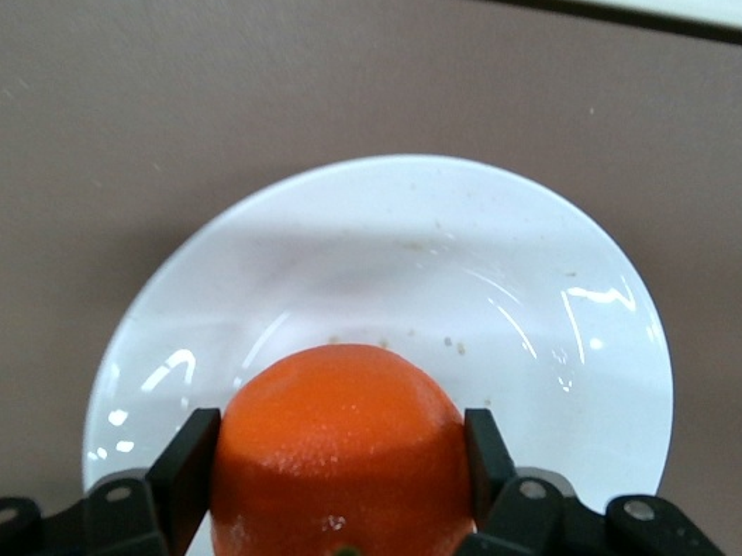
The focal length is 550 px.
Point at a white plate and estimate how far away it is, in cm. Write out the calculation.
Pixel: (448, 261)
Edges: (126, 315), (663, 340)
Apparent span = √((663 - 126)² + (340 - 315)²) = 538 px
True span ≈ 21.0 cm
Depth = focal length × true span / apparent span = 550 × 21.0 / 538 = 21.5 cm
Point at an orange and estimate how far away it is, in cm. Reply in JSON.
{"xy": [341, 446], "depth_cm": 13.1}
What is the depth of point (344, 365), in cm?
15.2
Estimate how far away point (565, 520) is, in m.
0.106
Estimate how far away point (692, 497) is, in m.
0.274
